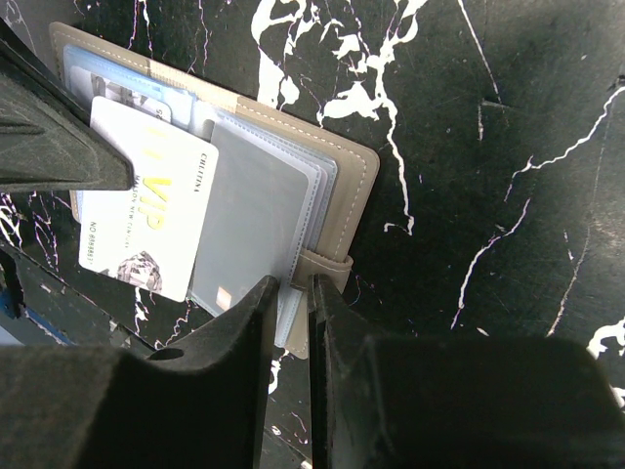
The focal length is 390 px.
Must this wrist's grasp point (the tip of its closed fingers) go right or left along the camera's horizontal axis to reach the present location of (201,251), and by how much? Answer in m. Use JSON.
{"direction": "left", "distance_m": 0.041}

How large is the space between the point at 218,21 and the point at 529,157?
0.111 meters

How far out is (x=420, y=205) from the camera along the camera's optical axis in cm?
12.7

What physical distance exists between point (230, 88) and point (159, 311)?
0.473 feet

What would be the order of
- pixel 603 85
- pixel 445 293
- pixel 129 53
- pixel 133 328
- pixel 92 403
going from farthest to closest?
pixel 133 328, pixel 129 53, pixel 445 293, pixel 603 85, pixel 92 403

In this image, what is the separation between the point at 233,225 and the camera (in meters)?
0.155

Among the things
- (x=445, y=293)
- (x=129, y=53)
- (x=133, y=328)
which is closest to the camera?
(x=445, y=293)

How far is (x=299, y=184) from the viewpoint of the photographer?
131 millimetres

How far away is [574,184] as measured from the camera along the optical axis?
104mm

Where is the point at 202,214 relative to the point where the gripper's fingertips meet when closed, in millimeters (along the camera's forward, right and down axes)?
(13, -39, -27)

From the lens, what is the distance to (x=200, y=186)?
0.512 ft

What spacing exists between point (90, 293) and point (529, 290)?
0.863 feet

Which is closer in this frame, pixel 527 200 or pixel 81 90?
pixel 527 200

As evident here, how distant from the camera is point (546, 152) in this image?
104 millimetres

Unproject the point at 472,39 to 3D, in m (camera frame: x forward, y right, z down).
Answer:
(0.101, 0.042, -0.053)

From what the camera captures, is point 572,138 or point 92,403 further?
point 572,138

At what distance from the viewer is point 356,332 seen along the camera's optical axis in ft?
0.283

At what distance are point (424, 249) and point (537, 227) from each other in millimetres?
35

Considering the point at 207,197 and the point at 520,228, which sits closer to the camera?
the point at 520,228

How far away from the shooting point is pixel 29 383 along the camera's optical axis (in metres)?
0.031

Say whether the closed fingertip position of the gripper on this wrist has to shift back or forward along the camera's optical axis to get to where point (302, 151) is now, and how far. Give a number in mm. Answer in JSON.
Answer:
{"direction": "back", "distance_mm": 18}

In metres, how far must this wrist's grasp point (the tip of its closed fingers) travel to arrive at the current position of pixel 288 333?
0.031

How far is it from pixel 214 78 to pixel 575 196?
126 mm

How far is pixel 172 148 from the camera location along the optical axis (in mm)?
152

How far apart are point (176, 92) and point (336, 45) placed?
6.6cm

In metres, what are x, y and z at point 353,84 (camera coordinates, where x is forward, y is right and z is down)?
(0.121, 0.013, -0.048)

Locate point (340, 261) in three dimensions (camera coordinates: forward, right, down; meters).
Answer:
(0.144, 0.010, 0.009)
